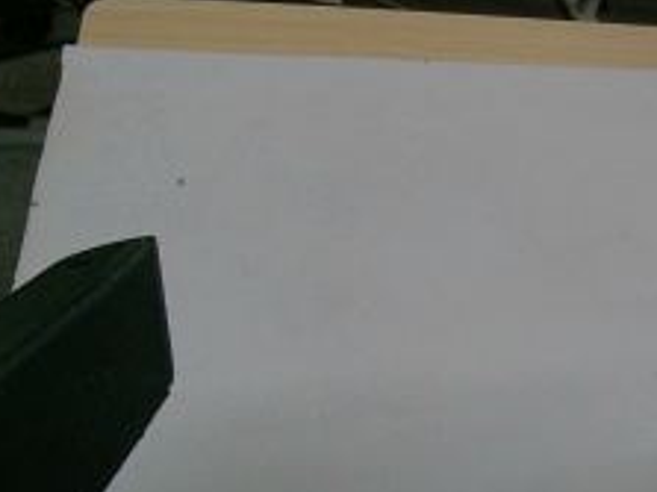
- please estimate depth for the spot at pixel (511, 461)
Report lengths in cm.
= 22.4
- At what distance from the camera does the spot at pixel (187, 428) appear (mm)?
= 227
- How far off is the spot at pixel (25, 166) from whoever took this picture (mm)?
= 1177
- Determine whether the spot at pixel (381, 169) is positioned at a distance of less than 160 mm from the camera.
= No.
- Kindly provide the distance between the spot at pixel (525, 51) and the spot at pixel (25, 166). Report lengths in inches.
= 38.4
